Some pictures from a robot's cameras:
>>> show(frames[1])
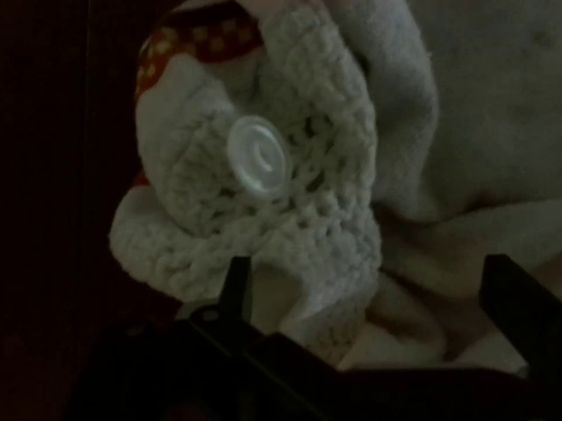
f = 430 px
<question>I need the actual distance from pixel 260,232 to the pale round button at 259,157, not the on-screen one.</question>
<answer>2.9 centimeters</answer>
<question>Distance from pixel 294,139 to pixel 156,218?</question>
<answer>6.6 centimeters</answer>
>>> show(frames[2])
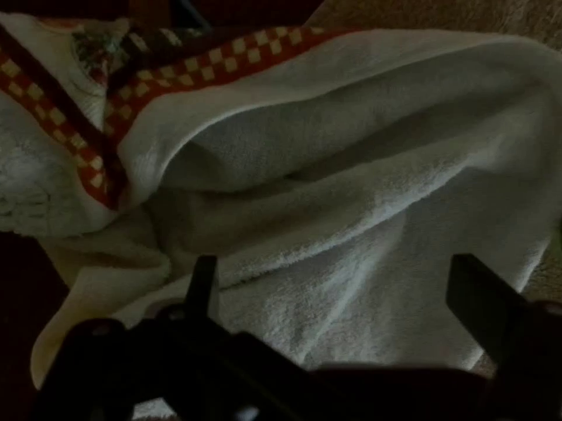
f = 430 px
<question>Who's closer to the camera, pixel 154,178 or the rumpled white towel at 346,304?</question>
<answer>pixel 154,178</answer>
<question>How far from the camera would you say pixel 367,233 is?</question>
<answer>26.0 centimeters</answer>
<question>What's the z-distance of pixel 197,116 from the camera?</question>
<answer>20.3 centimeters</answer>
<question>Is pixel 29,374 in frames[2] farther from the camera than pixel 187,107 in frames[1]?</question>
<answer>yes</answer>
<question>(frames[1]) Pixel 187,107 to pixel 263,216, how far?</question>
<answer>5.1 centimeters</answer>
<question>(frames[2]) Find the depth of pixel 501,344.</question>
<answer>13.1 centimeters</answer>
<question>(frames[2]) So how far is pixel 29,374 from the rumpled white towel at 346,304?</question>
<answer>22.5 centimeters</answer>
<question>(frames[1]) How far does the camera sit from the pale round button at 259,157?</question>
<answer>16.2 centimeters</answer>
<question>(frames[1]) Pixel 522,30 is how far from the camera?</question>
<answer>19.0 centimeters</answer>
